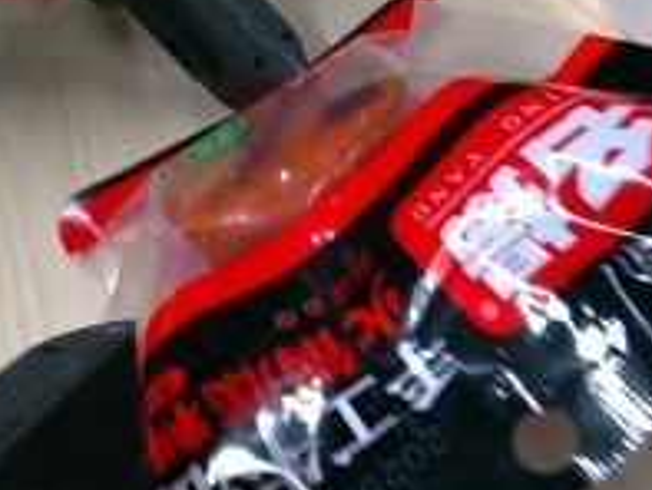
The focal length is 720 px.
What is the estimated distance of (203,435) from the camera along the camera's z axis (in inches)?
3.97

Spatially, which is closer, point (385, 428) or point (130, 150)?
point (385, 428)

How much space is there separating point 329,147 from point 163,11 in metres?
0.071

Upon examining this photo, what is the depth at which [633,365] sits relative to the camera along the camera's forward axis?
84mm

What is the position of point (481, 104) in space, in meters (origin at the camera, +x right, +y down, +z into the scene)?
(0.025, -0.023, 0.116)

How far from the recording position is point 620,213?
3.68 inches

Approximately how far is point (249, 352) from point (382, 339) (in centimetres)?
2.1

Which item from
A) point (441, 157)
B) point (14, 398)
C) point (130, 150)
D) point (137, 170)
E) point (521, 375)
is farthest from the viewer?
point (130, 150)

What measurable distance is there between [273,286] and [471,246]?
3.3 centimetres

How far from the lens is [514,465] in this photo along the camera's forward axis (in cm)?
8.6

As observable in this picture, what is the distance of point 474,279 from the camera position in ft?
0.326

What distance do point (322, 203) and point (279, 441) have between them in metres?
0.043

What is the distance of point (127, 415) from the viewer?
0.080 metres

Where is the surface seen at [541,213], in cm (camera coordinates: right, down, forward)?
(3.0, -0.4, 9.9)

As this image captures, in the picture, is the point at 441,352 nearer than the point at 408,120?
Yes

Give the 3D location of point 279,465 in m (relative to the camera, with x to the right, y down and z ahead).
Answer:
(-0.006, 0.030, 0.097)

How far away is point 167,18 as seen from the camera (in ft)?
0.592

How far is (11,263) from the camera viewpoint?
0.668 feet

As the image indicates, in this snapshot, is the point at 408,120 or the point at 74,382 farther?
the point at 408,120

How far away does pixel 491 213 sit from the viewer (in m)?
0.104

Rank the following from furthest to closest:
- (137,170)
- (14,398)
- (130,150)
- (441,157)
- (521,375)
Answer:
(130,150)
(137,170)
(441,157)
(521,375)
(14,398)
